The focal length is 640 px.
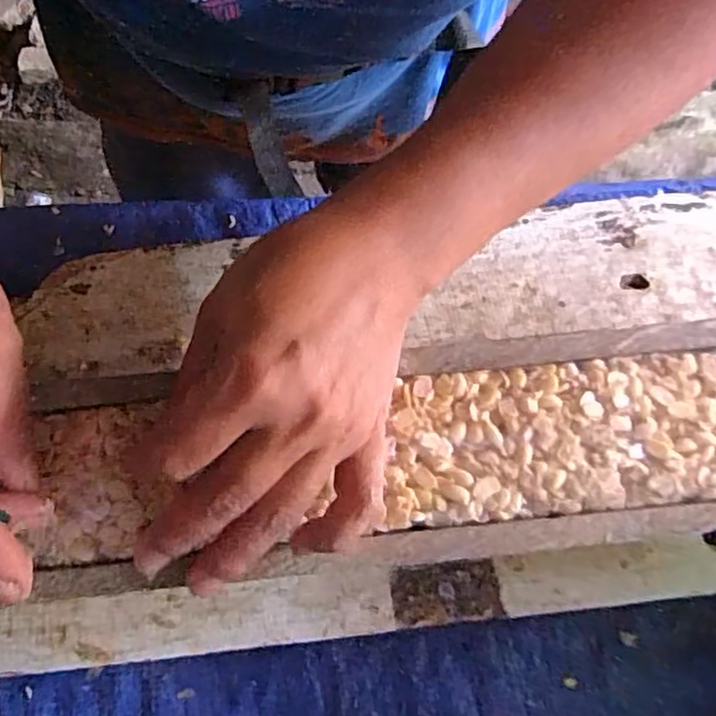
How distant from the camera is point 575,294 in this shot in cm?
35.4

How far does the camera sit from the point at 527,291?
34.9 cm

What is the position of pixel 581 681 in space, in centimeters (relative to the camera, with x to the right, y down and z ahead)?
(9.7, 14.5, 33.6)

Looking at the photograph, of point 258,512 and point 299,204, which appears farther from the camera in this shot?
point 299,204

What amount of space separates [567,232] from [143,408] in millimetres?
241

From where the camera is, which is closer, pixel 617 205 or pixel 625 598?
pixel 625 598

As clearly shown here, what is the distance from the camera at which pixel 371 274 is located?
23.8cm

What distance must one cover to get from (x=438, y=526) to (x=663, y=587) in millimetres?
116

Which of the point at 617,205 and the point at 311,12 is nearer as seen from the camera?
the point at 311,12

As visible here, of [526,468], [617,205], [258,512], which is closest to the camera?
[258,512]

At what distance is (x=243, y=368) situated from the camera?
208 millimetres

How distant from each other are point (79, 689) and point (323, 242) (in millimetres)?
237

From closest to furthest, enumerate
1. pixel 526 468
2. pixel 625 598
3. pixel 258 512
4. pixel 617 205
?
1. pixel 258 512
2. pixel 526 468
3. pixel 625 598
4. pixel 617 205

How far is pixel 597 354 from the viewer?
0.308m

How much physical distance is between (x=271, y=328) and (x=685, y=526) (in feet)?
0.645

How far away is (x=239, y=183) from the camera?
68.8cm

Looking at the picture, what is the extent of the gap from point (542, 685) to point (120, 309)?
269 mm

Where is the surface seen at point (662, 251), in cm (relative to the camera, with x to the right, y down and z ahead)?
(15.6, -6.2, 36.6)

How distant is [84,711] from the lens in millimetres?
295

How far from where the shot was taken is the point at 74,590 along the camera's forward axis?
0.251 meters

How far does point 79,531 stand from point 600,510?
0.217m

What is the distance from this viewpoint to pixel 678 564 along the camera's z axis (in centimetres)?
33.1

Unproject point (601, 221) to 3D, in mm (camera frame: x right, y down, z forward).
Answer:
(126, -78, 363)
